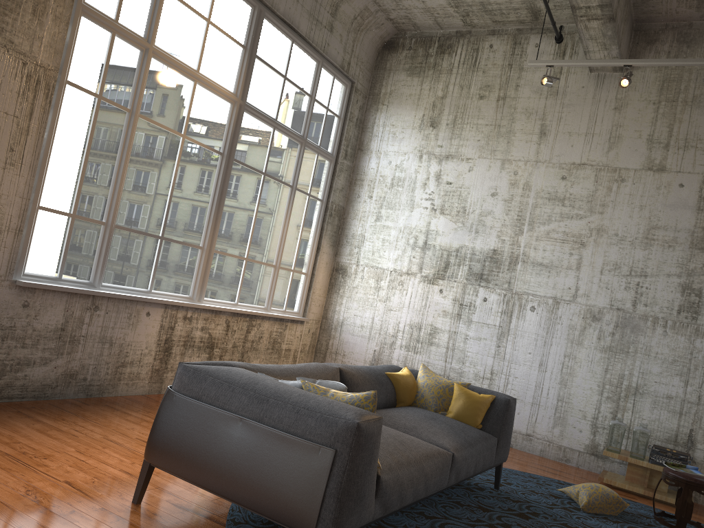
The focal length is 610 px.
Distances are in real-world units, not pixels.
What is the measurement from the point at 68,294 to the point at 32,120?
4.70 ft

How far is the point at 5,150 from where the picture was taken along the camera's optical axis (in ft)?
14.8

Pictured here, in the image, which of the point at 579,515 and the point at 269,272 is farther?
the point at 269,272

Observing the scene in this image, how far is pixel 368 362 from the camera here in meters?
8.37

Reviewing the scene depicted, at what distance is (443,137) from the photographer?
27.1 ft

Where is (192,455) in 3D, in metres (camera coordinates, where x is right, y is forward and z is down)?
(-0.84, 3.19, 0.90)

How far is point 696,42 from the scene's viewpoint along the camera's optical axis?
22.7ft

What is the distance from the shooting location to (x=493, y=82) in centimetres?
801

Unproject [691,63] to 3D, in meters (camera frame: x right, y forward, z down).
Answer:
(3.33, 5.96, -2.15)

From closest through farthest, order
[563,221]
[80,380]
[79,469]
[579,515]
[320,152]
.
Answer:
[79,469]
[579,515]
[80,380]
[563,221]
[320,152]

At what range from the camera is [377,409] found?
15.7 feet

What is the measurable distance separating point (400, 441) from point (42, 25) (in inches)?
158

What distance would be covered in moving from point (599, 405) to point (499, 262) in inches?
80.7

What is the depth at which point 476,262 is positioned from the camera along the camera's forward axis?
25.7 feet

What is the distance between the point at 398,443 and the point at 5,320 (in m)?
3.21

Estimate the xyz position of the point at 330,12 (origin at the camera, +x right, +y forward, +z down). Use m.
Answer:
(-0.27, 7.73, -3.45)

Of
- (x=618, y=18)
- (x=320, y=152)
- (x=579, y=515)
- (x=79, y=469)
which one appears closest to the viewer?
(x=79, y=469)

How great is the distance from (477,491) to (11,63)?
4.90 meters

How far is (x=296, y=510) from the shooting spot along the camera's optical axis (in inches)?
112

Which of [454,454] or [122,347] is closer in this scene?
[454,454]

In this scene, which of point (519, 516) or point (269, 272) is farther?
point (269, 272)

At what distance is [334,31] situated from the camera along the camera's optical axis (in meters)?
7.89

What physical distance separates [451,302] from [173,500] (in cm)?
505
